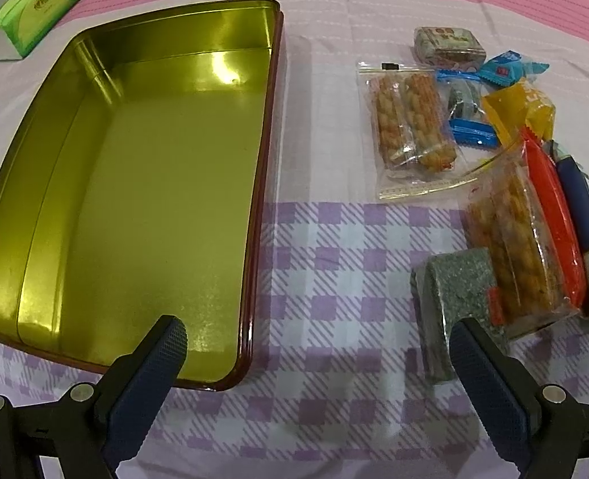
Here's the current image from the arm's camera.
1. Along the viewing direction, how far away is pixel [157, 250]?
7.7 inches
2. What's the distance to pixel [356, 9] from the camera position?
10.3 inches
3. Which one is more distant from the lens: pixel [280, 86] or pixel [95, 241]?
Pixel [280, 86]
